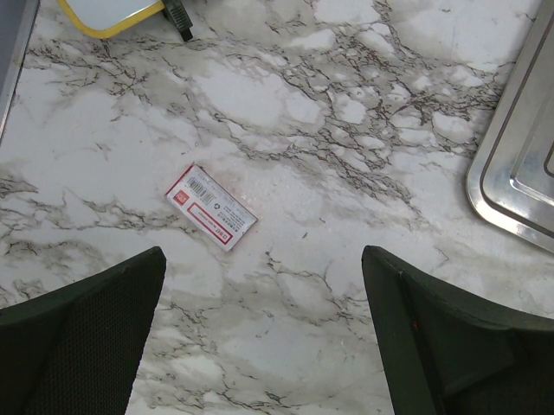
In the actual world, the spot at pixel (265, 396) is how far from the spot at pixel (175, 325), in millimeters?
98
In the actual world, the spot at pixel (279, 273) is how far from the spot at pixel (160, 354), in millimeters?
122
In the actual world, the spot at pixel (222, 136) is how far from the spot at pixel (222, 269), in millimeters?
115
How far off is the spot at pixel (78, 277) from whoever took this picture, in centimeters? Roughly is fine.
29
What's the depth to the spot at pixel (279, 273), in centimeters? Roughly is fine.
29
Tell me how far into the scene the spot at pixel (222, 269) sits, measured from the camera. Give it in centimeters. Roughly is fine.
29
